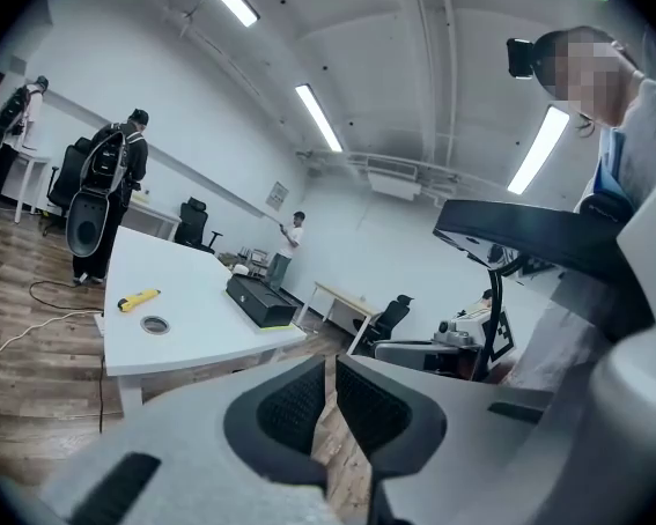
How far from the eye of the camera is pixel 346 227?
3.633 metres

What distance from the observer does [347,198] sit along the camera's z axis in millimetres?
3794

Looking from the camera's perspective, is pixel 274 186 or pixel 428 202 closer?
pixel 428 202

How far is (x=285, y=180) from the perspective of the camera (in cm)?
372.8

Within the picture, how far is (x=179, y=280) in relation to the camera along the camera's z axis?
1.667ft

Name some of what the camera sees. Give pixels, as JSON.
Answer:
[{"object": "white ceiling", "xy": [365, 44]}]

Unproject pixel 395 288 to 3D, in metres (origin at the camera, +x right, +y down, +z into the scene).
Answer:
(1.189, 0.457, 2.956)

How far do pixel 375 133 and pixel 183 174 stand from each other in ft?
10.479

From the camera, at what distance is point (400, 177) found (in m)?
2.646

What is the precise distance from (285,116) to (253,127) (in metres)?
0.607

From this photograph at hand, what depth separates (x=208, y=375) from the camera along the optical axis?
3.041 ft

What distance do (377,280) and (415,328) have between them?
108.4cm

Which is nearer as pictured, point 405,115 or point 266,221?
point 405,115

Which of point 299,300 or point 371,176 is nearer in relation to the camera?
point 371,176

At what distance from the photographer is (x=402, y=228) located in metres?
3.158

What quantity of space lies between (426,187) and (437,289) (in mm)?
1705

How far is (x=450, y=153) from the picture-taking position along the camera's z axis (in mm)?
2088

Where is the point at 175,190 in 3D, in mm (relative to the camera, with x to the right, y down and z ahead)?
(-2408, -1171, 2156)
